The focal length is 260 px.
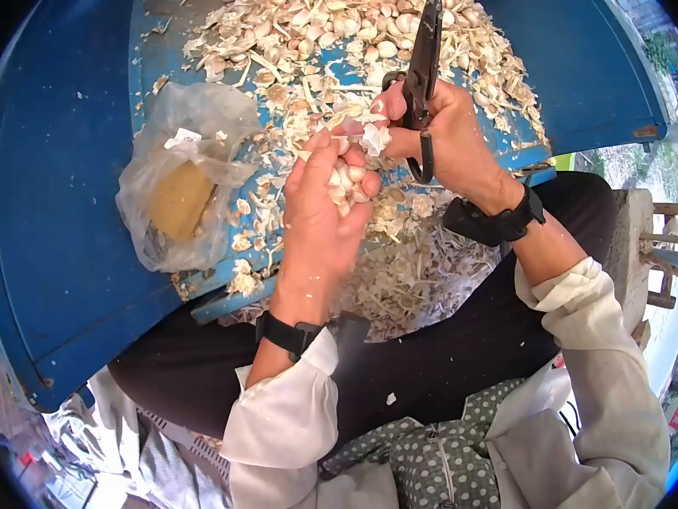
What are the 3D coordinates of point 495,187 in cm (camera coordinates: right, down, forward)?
(12.5, -5.4, 17.7)

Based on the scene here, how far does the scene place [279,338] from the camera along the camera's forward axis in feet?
0.69

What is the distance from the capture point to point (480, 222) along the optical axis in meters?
0.22

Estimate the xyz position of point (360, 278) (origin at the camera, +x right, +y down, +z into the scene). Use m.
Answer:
(0.039, 0.045, 0.482)

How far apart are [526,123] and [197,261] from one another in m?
0.50

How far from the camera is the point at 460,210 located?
0.797 ft

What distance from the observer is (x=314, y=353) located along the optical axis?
7.99 inches

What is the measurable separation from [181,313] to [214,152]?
0.18m

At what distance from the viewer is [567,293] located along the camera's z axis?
0.579 feet

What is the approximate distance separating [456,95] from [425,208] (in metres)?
0.15

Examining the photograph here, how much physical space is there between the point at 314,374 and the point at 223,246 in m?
0.17

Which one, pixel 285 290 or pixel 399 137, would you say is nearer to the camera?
pixel 399 137

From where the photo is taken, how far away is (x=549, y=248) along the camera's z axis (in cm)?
18.6

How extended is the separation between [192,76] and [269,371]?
0.37 m

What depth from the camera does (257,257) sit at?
0.28m

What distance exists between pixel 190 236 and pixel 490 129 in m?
0.42

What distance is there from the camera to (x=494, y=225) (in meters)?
0.21

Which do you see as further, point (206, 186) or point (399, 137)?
point (206, 186)

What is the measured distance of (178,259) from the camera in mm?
242

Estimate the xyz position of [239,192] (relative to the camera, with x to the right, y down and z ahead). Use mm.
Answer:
(-111, -68, 269)
